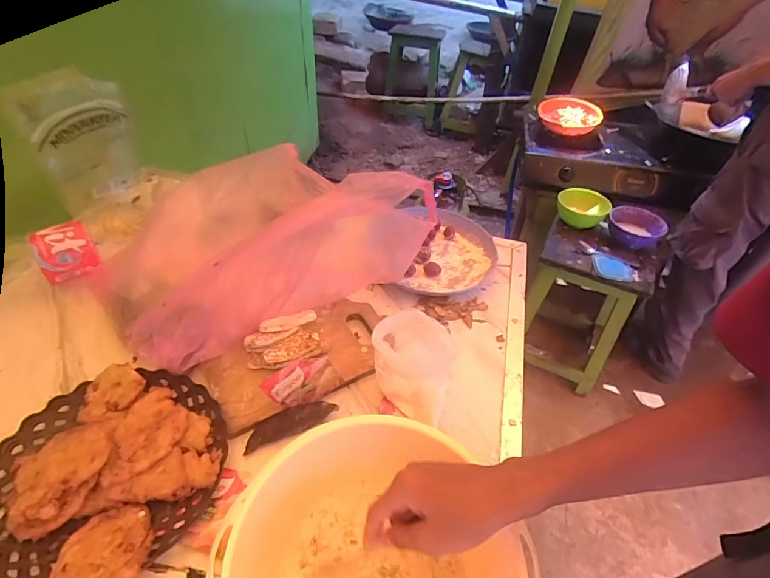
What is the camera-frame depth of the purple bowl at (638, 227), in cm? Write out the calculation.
Opposite edges: (608, 227), (668, 227)
Real size across the view ~ 18.0 cm
Size in pixels = 668 - 608 = 60 px
Focal length ~ 430 px
Distance = focal length * real size / size in pixels = 430 * 18.0 / 60 = 129.0 cm
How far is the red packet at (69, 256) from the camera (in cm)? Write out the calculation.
Opposite edges: (36, 263), (94, 241)
Real size across the view ~ 8.8 cm
Size in pixels = sqrt((94 - 36)**2 + (263 - 241)**2) = 62 px
Distance = focal length * real size / size in pixels = 430 * 8.8 / 62 = 61.0 cm
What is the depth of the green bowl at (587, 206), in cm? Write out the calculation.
Opposite edges: (556, 207), (612, 207)
Real size across the view ~ 17.1 cm
Size in pixels = 612 - 556 = 56 px
Distance = focal length * real size / size in pixels = 430 * 17.1 / 56 = 131.3 cm
